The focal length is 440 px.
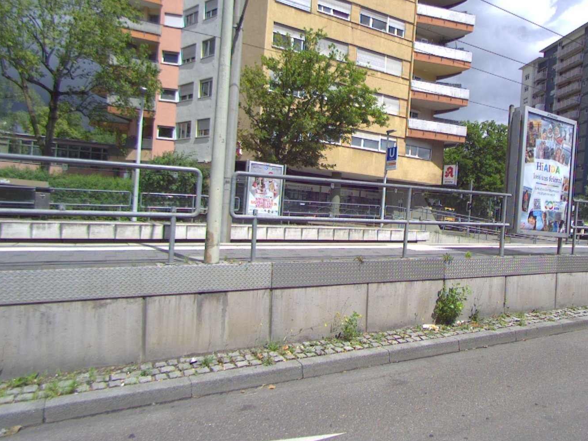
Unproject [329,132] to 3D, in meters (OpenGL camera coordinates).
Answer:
(1.95, 4.57, -23.56)

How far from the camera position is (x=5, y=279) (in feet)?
12.2

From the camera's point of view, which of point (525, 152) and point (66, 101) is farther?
point (66, 101)

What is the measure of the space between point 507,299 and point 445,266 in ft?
4.38

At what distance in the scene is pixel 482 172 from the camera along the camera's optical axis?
38482 mm

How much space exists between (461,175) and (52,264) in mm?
39247

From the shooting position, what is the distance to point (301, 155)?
25013 mm

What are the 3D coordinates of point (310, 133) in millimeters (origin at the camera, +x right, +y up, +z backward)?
(957, 4656, -24302)

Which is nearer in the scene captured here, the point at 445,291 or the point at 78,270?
the point at 78,270

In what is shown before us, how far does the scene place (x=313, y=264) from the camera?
189 inches

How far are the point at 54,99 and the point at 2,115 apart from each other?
1222 centimetres

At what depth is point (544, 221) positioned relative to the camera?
21.5ft

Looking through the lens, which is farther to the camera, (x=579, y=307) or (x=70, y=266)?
(x=579, y=307)

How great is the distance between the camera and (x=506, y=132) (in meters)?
6.24

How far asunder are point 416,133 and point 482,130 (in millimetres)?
14127

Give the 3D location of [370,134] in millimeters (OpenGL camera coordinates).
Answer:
(5527, 5977, -30993)

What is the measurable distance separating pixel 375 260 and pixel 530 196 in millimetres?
3040

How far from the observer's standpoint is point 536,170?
6.39m

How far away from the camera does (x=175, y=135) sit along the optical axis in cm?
3492

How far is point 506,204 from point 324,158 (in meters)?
23.7

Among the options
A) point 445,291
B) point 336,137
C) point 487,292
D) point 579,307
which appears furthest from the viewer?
point 336,137

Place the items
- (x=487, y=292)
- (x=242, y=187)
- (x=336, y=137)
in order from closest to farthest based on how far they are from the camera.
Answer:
(x=487, y=292)
(x=242, y=187)
(x=336, y=137)

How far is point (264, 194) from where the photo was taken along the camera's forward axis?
640 inches
